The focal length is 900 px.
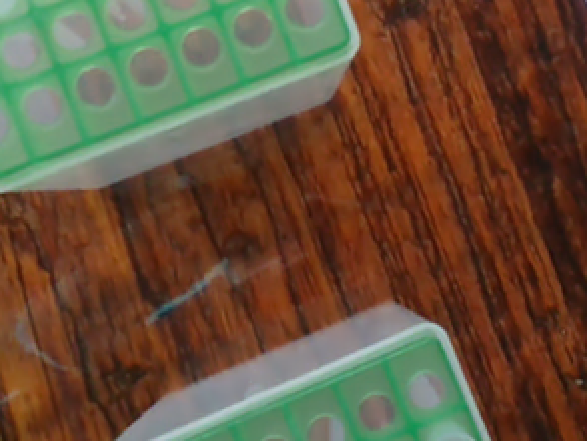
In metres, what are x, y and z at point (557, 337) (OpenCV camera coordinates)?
(0.121, 0.054, 0.407)

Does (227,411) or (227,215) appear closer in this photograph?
(227,411)

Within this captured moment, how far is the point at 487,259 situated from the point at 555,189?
4.5cm

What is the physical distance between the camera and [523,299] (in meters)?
0.408

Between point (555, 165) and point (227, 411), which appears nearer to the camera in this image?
point (227, 411)

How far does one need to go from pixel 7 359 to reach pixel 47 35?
18.9 centimetres

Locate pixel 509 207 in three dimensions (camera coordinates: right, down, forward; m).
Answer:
(0.099, -0.006, 0.408)

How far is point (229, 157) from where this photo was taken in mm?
410

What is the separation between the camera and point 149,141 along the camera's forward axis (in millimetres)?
294

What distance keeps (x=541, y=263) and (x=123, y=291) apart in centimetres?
19.0

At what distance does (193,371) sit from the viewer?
0.411 metres

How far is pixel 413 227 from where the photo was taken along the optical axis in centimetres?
40.9

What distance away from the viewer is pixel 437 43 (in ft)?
1.338

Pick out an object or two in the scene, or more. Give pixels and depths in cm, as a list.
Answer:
- low green rack [119, 23]: 27.5 cm

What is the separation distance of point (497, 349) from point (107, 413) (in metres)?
0.179

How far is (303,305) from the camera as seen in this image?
0.410 m

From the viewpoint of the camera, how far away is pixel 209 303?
1.348 feet

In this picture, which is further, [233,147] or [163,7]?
[233,147]
